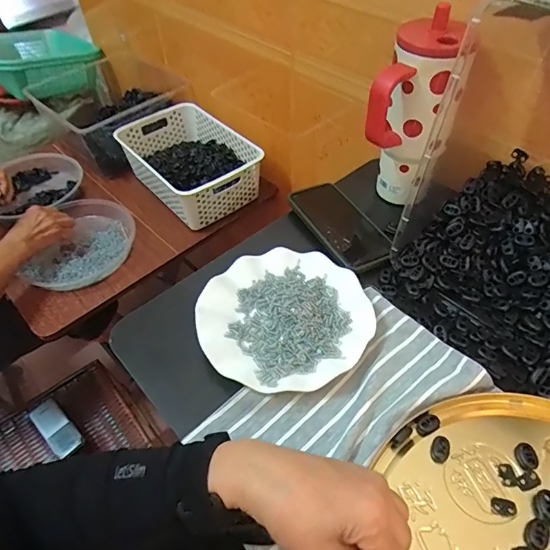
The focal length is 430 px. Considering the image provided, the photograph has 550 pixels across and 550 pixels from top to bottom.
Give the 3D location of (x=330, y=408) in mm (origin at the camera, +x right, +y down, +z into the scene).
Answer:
(54, 130, 415)

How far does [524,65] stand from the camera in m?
0.464

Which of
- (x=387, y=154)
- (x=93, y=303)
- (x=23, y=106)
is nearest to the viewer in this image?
(x=387, y=154)

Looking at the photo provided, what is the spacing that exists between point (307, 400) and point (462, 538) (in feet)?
0.543

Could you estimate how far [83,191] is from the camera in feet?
3.438

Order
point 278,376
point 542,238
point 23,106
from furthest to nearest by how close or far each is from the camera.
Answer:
point 23,106
point 542,238
point 278,376

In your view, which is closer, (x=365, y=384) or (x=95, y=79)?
(x=365, y=384)

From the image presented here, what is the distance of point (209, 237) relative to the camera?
35.77 inches

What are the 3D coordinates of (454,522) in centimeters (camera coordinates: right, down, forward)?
(14.5, 20.0, 34.6)

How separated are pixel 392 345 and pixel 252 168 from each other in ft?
1.786

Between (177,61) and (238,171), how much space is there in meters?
0.532

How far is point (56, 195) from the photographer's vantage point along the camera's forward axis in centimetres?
97.2

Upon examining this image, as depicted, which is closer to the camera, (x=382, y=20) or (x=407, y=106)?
(x=407, y=106)

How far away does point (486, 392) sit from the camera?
414 millimetres

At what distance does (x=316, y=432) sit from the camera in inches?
15.76

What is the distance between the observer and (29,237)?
2.616ft

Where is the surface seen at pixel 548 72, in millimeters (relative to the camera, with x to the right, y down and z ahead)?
(291, -216, 455)

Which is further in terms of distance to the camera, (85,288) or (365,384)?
(85,288)

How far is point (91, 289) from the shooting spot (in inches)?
31.59

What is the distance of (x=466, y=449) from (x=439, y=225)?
250mm

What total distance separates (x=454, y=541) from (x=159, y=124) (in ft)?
3.243

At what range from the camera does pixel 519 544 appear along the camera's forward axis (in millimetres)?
333

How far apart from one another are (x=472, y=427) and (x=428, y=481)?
0.069 metres
